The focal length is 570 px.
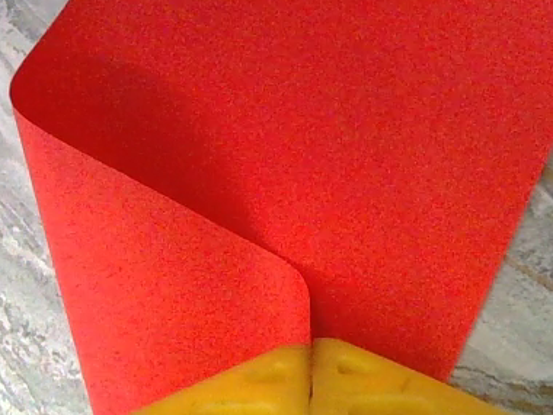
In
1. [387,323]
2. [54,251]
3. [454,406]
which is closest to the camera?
[454,406]

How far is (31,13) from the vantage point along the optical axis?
0.129 meters

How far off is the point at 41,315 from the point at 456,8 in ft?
0.354

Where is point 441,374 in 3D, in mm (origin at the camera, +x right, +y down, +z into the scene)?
(25, 26, 89)

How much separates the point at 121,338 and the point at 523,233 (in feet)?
0.254

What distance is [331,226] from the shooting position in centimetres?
9.4

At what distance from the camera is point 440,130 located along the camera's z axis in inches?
3.34

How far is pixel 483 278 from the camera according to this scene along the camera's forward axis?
85mm

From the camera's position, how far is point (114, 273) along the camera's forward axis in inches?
4.53

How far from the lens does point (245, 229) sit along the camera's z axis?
10.2 cm

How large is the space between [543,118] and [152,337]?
7.9 cm

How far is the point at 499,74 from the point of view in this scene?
0.081m

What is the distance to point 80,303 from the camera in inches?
4.75

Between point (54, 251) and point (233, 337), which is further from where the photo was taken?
point (54, 251)

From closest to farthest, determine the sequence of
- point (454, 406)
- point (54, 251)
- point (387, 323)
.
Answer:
point (454, 406) → point (387, 323) → point (54, 251)

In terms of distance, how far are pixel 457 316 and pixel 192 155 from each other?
0.176ft

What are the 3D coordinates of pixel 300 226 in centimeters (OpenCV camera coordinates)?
(0.4, 0.3, 9.7)

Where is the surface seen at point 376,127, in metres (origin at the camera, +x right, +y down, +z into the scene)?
(0.016, -0.013, 0.090)

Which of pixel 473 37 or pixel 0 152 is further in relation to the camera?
pixel 0 152

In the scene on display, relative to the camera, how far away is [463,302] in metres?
0.086

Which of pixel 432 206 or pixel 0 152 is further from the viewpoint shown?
pixel 0 152
